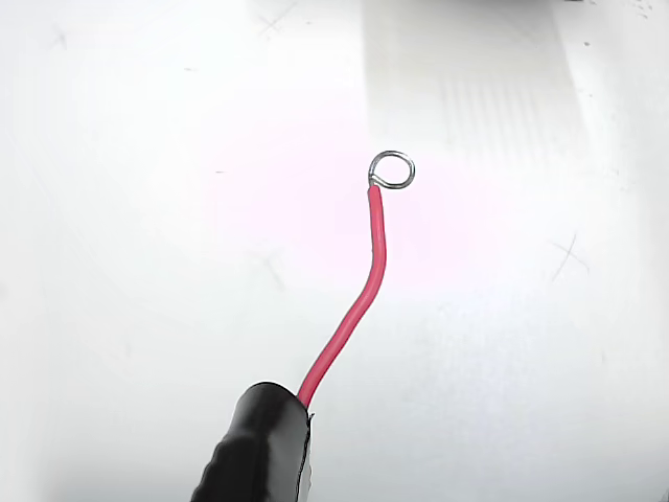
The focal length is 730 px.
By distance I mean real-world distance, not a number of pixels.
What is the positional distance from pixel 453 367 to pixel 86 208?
0.153 m

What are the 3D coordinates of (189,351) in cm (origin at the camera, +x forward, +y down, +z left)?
(24.1, 3.4, 5.7)

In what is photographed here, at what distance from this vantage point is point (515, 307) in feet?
0.804

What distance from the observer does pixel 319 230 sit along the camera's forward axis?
26.1cm

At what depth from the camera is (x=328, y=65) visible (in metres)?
0.296

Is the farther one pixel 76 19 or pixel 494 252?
pixel 76 19

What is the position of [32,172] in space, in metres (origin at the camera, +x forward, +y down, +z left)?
(0.277, -0.035, 0.137)

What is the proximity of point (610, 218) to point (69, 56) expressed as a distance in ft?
0.825

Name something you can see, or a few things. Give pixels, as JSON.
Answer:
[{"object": "black sleeve", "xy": [256, 451]}]

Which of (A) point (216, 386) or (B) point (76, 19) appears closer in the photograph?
(A) point (216, 386)

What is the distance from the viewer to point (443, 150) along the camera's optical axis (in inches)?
10.80

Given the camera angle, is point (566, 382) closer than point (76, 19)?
Yes

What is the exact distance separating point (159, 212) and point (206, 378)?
6.9 cm

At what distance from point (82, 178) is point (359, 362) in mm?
136

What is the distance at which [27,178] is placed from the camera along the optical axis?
0.276 m

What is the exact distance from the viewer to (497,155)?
273 mm

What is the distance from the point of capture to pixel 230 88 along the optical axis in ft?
0.958

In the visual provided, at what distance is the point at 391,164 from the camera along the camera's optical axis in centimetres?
27.2
